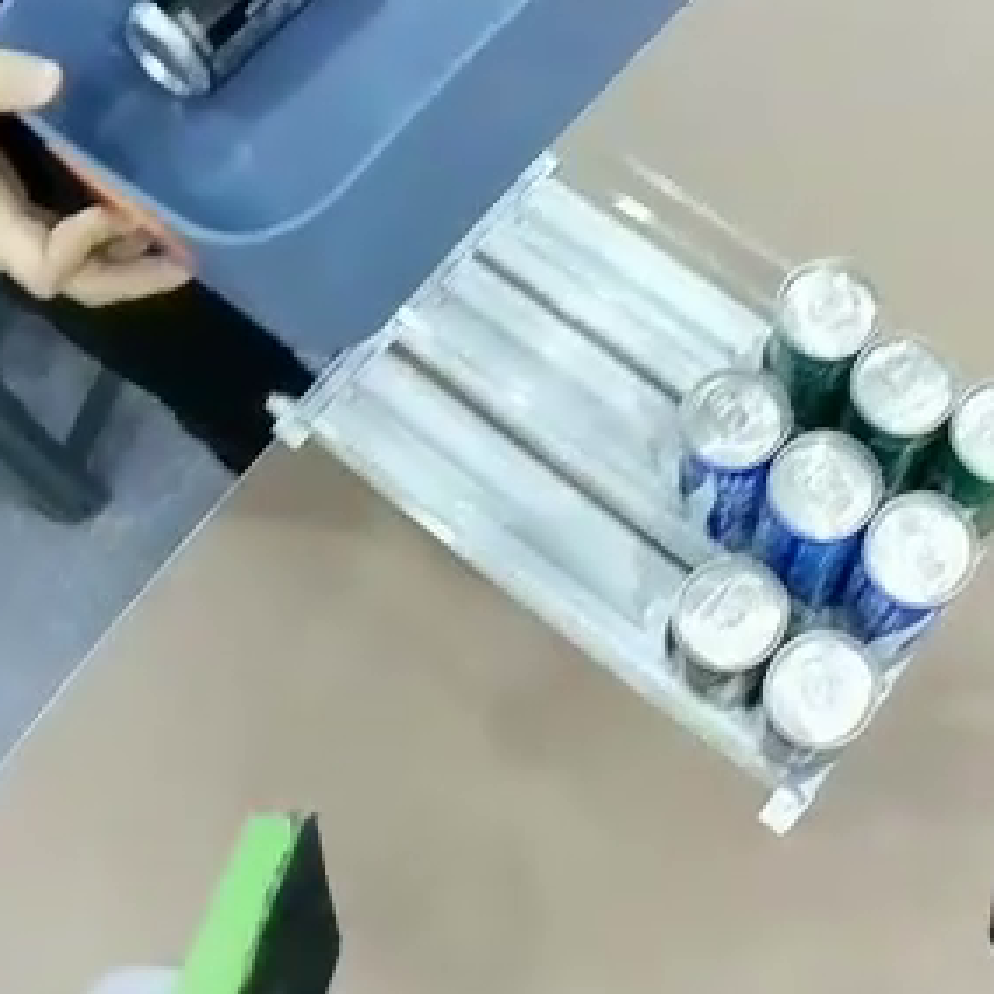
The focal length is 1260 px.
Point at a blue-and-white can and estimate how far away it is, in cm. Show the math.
Position in the image: (820, 498)
Edge pixels: (763, 495), (859, 536)
Size in pixels = sqrt((859 - 763)**2 + (536 - 495)**2) = 104 px
Physical size ~ 4.8 cm
Distance from the camera = focal length * physical size / size in pixels = 1260 * 4.8 / 104 = 58.2 cm
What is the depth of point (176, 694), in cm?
68.3
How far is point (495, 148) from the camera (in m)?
0.46
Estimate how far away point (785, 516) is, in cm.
56.8
